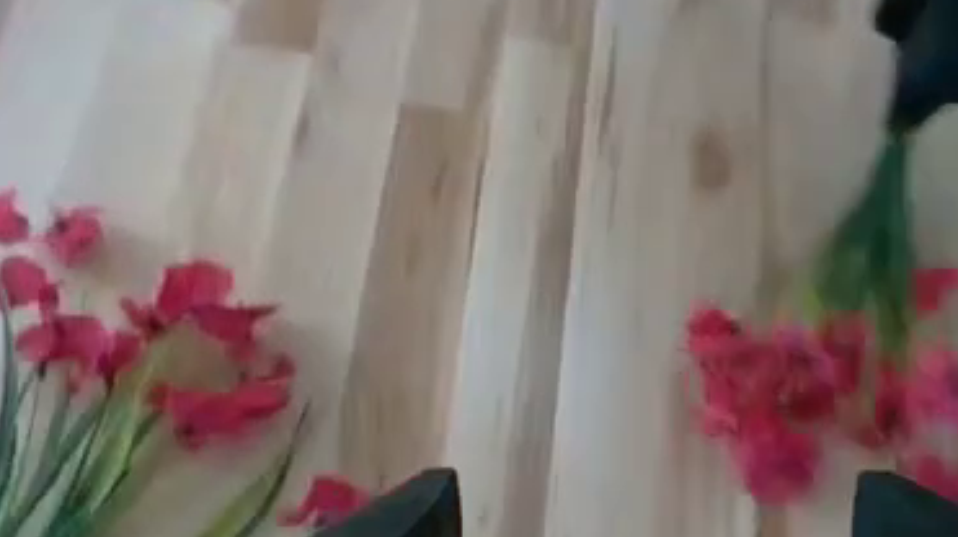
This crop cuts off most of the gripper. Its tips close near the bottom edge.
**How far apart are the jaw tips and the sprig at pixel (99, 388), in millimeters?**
About 270 millimeters

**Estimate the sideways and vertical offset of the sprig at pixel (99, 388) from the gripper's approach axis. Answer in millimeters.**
189 millimeters left / 54 millimeters down

